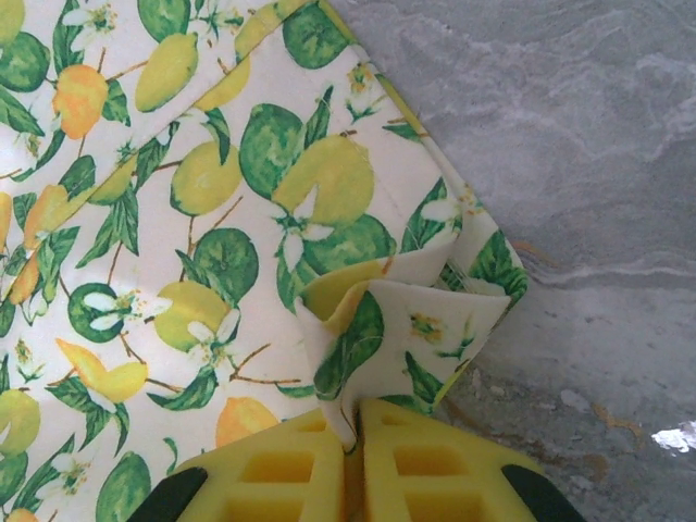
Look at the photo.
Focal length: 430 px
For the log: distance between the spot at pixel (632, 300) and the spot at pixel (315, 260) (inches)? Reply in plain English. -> The spot at pixel (315, 260) lies at a distance from the spot at pixel (632, 300) of about 2.8 inches.
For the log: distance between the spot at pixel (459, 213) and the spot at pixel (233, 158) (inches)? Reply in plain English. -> The spot at pixel (233, 158) lies at a distance from the spot at pixel (459, 213) of about 2.4 inches.
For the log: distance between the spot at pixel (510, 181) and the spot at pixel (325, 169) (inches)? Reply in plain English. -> The spot at pixel (325, 169) lies at a distance from the spot at pixel (510, 181) of about 1.7 inches.
